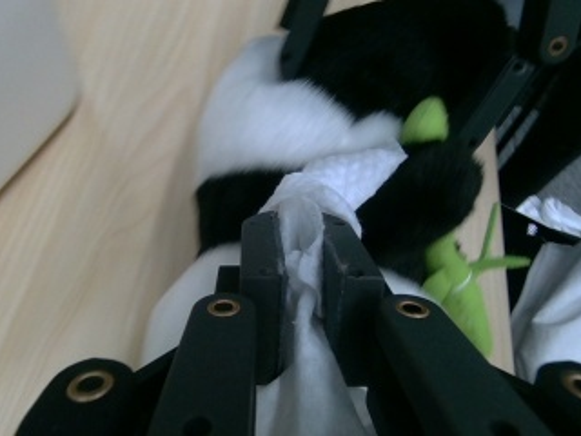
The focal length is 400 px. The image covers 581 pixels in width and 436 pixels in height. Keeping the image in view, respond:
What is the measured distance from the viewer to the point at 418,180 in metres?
0.132

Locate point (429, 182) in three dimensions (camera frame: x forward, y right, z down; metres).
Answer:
(0.132, 0.045, -0.011)

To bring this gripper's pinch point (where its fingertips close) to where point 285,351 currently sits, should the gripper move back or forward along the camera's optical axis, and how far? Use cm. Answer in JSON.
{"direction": "back", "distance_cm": 3.3}

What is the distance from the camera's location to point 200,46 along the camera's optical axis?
0.992ft

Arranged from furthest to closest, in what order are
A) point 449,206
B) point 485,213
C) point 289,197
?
point 485,213 → point 449,206 → point 289,197

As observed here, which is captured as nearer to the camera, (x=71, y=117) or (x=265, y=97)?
(x=265, y=97)

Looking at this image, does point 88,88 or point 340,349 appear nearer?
point 340,349

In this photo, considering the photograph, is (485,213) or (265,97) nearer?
(265,97)

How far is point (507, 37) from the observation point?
0.452ft

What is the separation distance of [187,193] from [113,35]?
14.8 centimetres

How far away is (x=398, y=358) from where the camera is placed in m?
0.062

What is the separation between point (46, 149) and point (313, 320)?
0.241 m

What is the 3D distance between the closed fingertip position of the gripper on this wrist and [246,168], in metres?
0.040

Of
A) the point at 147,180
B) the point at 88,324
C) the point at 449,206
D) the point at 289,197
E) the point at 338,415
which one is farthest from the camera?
the point at 147,180

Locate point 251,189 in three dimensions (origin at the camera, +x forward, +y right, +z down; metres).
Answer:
(0.139, -0.014, -0.010)

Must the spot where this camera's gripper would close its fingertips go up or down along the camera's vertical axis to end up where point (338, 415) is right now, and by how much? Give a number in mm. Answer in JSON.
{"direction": "down", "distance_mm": 26}

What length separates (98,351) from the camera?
20.6cm

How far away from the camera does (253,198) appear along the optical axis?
5.26 inches

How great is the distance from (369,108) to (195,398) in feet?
0.377

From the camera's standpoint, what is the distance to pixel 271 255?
0.081 m

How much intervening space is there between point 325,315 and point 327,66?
0.097 meters

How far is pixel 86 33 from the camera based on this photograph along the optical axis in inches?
11.33

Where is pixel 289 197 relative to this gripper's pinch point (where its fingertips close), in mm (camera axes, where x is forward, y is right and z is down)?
(-18, 0, -13)

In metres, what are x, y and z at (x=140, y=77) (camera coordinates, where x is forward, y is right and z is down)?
(0.281, -0.110, -0.104)

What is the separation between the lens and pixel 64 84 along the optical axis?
0.764 feet

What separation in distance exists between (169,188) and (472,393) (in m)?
0.228
